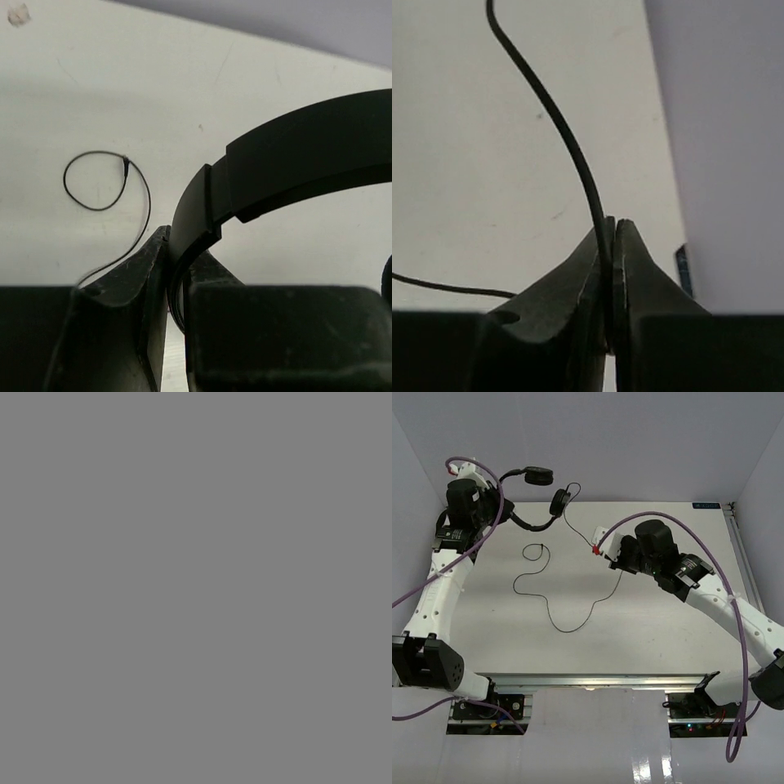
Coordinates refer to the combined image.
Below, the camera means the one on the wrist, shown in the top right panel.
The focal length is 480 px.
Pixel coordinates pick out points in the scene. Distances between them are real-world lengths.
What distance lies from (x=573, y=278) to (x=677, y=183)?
639mm

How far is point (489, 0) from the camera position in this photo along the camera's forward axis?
451 millimetres

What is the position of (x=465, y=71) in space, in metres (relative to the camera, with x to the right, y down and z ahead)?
(-0.111, -0.115, 0.445)

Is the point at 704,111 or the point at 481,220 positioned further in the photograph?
the point at 704,111

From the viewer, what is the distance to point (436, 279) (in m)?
0.45

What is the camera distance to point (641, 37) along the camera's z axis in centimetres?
62.1

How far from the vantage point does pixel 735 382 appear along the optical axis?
0.102 feet

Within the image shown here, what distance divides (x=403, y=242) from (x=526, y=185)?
0.14 meters

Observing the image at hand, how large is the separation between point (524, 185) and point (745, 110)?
0.972ft

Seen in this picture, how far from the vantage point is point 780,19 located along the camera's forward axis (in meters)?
0.51

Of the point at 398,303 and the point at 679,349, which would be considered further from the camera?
the point at 398,303

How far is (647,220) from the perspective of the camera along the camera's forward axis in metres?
0.67

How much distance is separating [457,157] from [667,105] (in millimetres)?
334

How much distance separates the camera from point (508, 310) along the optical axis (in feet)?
0.26

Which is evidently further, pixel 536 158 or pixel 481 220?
pixel 536 158

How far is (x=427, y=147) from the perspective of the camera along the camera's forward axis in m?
0.43

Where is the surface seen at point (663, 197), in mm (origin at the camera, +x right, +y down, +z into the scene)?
(111, 2, 690)
